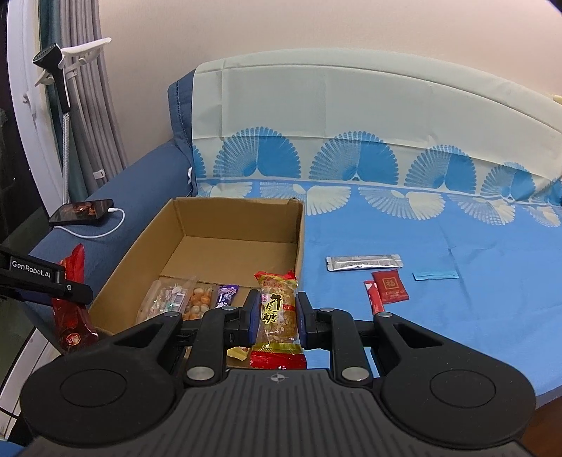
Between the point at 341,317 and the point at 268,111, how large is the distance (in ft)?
2.367

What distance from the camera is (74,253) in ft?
0.695

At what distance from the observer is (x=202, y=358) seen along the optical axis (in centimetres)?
6.3

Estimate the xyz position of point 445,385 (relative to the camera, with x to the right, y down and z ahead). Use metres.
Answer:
(0.039, 0.036, 0.045)

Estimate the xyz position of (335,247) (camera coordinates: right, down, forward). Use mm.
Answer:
(126, 26, 571)

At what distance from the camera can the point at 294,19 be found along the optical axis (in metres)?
0.637

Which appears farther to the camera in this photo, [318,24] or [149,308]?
[318,24]

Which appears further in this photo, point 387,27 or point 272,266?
point 387,27

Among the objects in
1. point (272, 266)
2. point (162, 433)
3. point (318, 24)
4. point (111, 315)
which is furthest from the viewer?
point (318, 24)

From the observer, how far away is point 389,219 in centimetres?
63.4

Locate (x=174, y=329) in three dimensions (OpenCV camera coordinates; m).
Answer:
(-0.035, 0.032, 0.080)

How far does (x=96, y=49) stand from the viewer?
0.496 meters

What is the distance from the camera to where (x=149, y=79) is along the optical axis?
0.820 metres

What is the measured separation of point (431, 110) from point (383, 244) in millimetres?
450

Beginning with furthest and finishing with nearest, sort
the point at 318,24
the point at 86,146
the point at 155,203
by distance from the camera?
the point at 86,146 > the point at 318,24 > the point at 155,203

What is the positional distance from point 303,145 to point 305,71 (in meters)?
0.220

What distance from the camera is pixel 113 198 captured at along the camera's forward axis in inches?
20.00

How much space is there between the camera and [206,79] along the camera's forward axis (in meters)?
0.673

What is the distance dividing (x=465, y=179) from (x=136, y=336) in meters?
0.918

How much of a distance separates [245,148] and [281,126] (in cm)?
12.6

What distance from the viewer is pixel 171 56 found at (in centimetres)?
75.6

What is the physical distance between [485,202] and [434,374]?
884 millimetres
